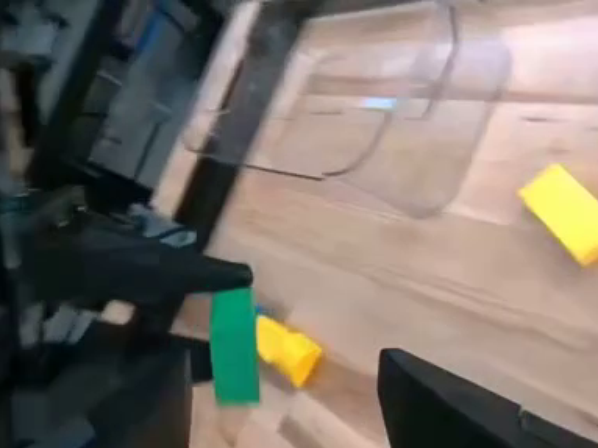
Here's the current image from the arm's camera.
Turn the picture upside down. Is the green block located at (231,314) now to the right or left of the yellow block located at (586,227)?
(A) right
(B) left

(A) right

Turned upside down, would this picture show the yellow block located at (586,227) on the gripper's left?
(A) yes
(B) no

(A) yes

